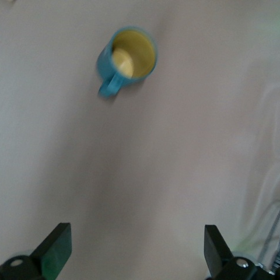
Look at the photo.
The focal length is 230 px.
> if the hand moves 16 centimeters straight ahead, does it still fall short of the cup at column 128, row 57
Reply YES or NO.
YES.
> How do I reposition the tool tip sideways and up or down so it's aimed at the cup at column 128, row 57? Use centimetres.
Left by 3.7 centimeters; up by 20.2 centimeters.
